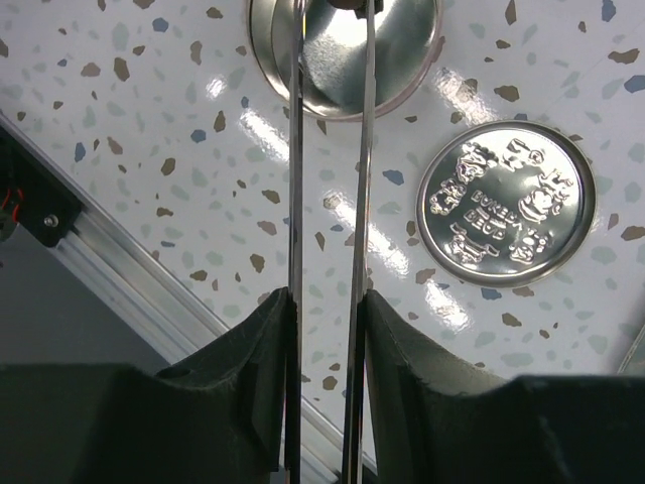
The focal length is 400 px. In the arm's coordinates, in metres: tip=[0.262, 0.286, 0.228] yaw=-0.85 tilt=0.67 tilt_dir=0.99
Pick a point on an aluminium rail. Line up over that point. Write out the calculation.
Aluminium rail: at (132, 292)
Where the gripper would land: (379, 212)
Offset right in the image ≈ -0.269 m
Offset up in the image ≈ -0.097 m
Image right, in the arm's axes = (cos(yaw), sin(yaw)) = (cos(-0.85), sin(-0.85)) = (0.660, -0.751)
Image up, in the arm's axes = (-sin(yaw), cos(yaw)) = (0.751, 0.660)
Move = offset right × image right + offset up × image up = -0.269 × (0.660, -0.751) + (-0.097) × (0.751, 0.660) = (-0.250, 0.138) m
Target = tip + move = (0.262, 0.286) + (-0.250, 0.138) = (0.012, 0.424) m
Length of the move = √((-0.250)² + 0.138²) = 0.286 m
Lined up to begin with (within 0.02 m)? 0.286 ≥ 0.02, so no
